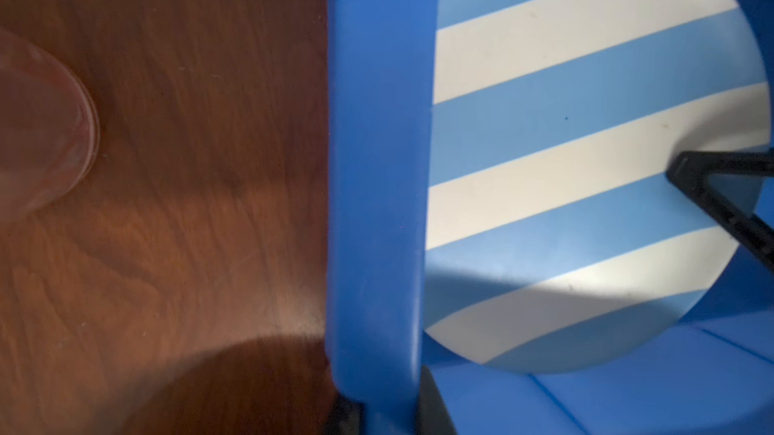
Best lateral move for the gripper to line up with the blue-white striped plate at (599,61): right.
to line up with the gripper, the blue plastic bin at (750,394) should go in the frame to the left.
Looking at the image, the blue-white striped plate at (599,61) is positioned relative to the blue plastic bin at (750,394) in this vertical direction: up.
